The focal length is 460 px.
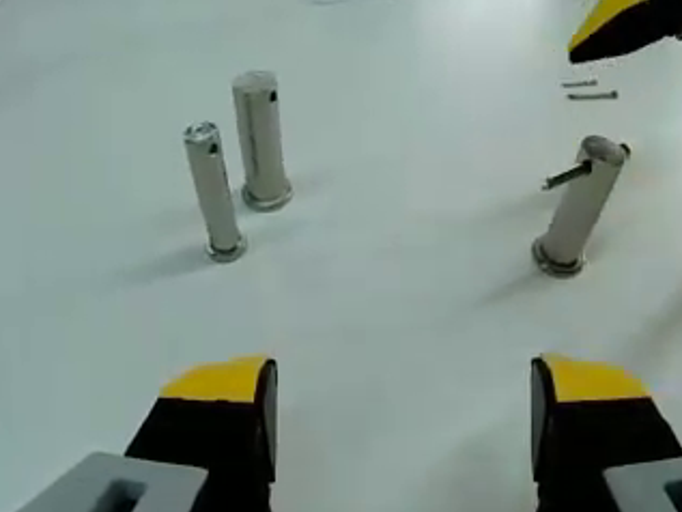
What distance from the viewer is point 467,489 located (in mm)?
136

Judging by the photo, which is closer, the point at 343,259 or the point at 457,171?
the point at 343,259

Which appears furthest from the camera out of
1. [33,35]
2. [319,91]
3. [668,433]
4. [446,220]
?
[33,35]

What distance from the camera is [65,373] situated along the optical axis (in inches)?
6.25

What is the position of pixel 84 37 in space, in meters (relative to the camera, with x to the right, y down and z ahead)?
(-0.270, -0.203, 0.371)

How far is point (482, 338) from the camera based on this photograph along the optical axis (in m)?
0.175

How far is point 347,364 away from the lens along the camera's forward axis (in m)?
0.169

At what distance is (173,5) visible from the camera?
1.371 ft

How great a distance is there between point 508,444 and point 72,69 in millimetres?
409

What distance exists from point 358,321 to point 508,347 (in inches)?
2.40

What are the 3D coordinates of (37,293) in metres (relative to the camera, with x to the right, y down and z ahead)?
(-0.144, 0.026, 0.182)

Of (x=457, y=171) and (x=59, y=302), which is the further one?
(x=457, y=171)

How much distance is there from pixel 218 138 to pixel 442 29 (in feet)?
1.001

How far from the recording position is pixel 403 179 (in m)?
0.236

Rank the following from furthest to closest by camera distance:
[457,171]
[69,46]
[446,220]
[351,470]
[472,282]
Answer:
1. [69,46]
2. [457,171]
3. [446,220]
4. [472,282]
5. [351,470]

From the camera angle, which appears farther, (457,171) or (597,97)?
(597,97)

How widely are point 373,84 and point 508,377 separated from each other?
22.3cm

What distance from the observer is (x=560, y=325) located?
176 mm

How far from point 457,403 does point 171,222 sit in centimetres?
15.4

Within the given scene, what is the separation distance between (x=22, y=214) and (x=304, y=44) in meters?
0.257

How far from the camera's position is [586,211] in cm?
16.5

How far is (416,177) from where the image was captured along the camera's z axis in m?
0.237

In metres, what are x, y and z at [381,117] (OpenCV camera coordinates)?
(0.025, -0.086, 0.274)
